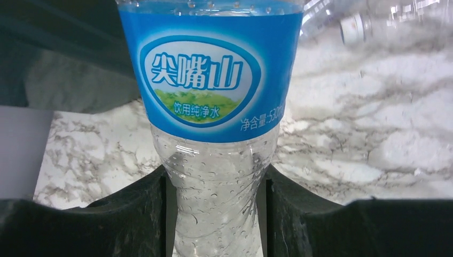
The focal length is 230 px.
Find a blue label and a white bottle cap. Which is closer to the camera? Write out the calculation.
Blue label: at (212, 61), depth ≈ 6.1 cm
White bottle cap: at (351, 25), depth ≈ 26.7 cm
Comparison: 6.1 < 26.7
Closer: blue label
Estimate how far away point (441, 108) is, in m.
0.260
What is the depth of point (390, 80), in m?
0.284
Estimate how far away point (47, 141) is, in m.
0.607
